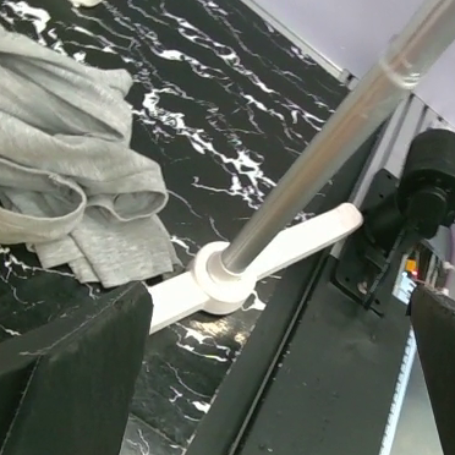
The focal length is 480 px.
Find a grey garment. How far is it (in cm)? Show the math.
Position in the image: (33, 125)
Endpoints: (0, 26), (82, 280)
Size in pixels = √((82 - 0)² + (280 - 26)²) = 267 px
Real size ≈ 19.0 cm
Depth = focal length × real size / size in pixels = 480 × 19.0 / 267 = 34.2 cm
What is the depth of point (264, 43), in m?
0.628
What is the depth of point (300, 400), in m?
0.410
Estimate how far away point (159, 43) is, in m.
0.533
